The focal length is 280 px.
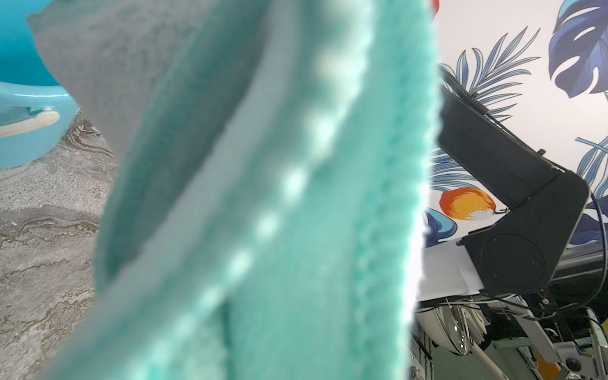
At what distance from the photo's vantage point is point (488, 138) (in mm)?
332

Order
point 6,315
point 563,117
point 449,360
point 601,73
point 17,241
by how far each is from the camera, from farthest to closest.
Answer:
point 563,117 > point 601,73 > point 17,241 > point 6,315 > point 449,360

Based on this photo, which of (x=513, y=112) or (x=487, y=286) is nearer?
(x=487, y=286)

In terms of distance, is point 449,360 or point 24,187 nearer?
point 449,360

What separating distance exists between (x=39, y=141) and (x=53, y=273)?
0.141 m

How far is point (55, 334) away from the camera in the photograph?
284 millimetres

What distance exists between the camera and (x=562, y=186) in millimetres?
313

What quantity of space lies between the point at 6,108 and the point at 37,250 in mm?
173

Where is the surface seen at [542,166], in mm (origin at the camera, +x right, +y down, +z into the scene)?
(243, -24, 319)

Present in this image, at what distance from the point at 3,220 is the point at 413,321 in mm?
913

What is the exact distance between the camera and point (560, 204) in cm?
31.4

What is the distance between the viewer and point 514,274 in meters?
0.335

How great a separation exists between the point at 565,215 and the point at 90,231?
543mm

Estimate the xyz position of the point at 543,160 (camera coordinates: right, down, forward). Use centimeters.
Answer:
(24.4, -3.0, 31.9)

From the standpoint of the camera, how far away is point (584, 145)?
60.4 centimetres

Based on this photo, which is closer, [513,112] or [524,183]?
[524,183]

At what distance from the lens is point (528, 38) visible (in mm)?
546

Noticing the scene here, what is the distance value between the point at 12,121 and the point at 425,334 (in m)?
0.327

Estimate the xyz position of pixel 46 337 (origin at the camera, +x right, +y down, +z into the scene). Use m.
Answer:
(-0.271, 0.145, 0.278)

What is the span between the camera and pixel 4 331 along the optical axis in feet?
0.834

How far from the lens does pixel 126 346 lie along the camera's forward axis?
0.191 feet

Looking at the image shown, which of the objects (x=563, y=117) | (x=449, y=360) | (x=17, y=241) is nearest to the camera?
(x=449, y=360)

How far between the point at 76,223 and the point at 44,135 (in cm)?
12.2
